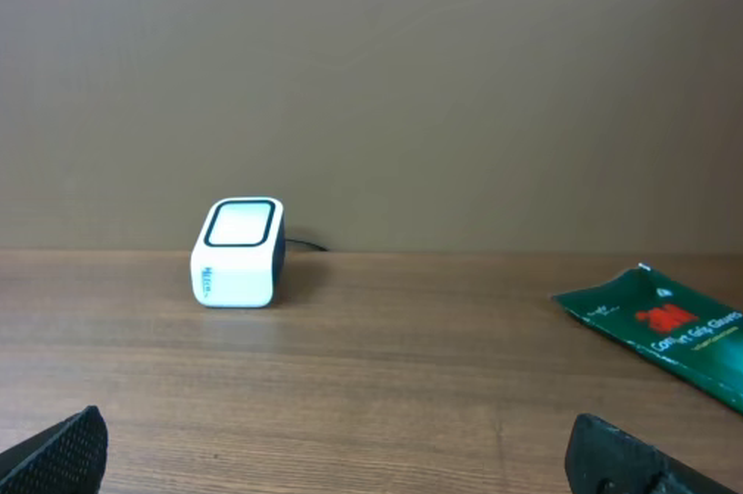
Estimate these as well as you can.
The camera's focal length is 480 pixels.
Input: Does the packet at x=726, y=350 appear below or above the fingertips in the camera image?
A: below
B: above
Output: B
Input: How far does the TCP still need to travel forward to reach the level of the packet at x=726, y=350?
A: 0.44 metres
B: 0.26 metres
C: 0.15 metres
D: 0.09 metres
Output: B
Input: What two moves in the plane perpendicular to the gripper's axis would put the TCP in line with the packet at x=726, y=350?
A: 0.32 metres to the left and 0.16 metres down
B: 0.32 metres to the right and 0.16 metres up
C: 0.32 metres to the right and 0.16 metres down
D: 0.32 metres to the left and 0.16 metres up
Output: C
